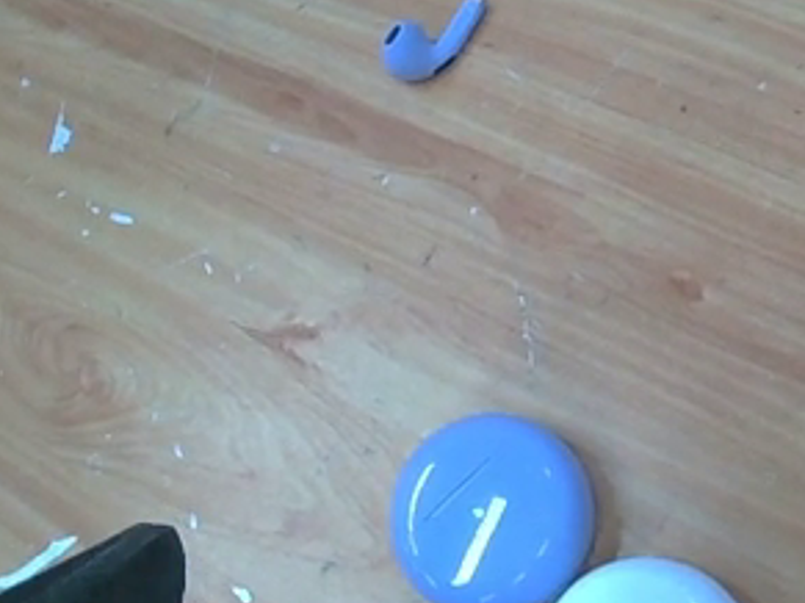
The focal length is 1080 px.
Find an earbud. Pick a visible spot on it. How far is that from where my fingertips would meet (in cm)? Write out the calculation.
Where the fingertips would meet: pixel (495, 558), depth: about 14.9 cm
Earbud: pixel (419, 56), depth: about 29.9 cm
Forward = object depth - fingertip depth = 29.9 - 14.9 = 15.0 cm
Right of the fingertips: about -2.8 cm
Down from the fingertips: about -12.0 cm
Distance = sqrt(forward^2 + right^2 + down^2) = sqrt(15.0^2 + (-2.8)^2 + (-12.0)^2) = 19.4 cm
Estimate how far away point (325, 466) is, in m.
0.29
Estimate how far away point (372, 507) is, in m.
0.28
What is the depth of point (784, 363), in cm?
25.7
